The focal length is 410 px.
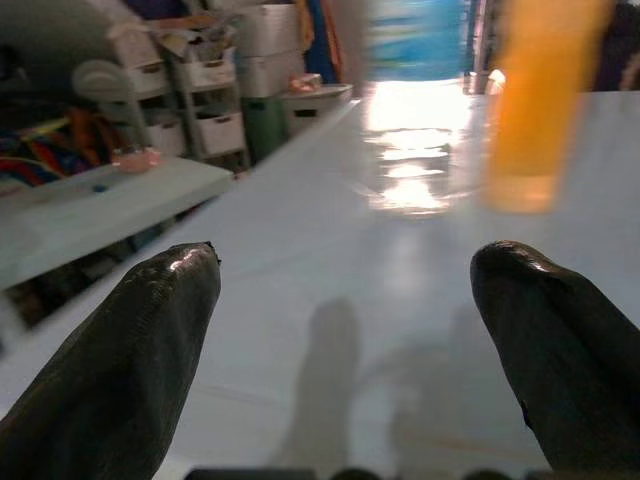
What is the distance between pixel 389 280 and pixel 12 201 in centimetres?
133.7

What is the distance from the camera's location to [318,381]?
161mm

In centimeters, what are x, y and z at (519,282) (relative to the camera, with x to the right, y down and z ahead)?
(3.9, 0.9, 8.1)

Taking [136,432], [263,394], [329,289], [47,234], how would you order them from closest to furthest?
1. [136,432]
2. [263,394]
3. [329,289]
4. [47,234]

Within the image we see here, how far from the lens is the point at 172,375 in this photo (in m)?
0.074

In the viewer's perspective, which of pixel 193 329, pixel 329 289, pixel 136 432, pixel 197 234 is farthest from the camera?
pixel 197 234

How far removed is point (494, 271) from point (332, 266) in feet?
0.469

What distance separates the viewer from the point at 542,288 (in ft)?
0.243

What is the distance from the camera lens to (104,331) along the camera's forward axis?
0.063m

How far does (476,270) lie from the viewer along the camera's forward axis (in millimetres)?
100

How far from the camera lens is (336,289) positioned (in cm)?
21.1

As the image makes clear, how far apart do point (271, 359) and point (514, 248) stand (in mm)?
116

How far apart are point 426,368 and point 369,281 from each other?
0.064 m

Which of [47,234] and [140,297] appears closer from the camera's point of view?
[140,297]

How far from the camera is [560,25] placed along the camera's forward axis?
23.2 centimetres

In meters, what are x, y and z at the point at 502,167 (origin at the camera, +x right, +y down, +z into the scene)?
(0.127, -0.051, 0.291)

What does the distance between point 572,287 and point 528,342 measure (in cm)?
1.5

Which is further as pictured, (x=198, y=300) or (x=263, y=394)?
(x=263, y=394)

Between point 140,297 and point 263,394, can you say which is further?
point 263,394

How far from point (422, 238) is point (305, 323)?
102mm

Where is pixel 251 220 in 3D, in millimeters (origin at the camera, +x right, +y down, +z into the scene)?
(-53, -13, 297)

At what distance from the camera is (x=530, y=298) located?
77 mm

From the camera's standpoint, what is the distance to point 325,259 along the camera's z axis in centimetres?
23.9
